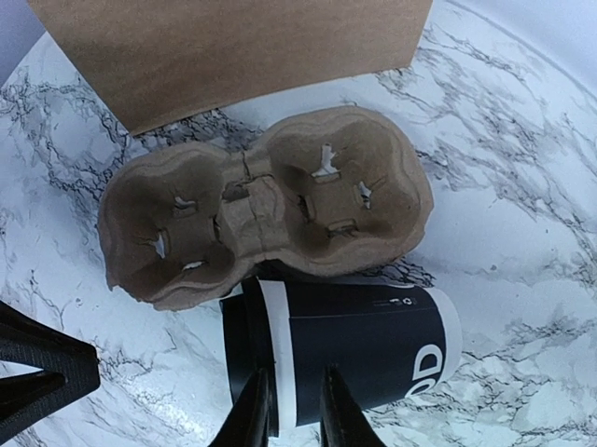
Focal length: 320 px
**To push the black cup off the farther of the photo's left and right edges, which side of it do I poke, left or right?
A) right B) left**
A) right

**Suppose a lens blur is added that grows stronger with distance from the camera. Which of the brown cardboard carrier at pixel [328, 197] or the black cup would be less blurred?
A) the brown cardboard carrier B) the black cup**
B) the black cup

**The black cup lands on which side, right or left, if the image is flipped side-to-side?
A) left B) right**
A) left

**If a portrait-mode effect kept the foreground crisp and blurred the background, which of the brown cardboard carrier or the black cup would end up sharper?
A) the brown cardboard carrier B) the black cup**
B) the black cup

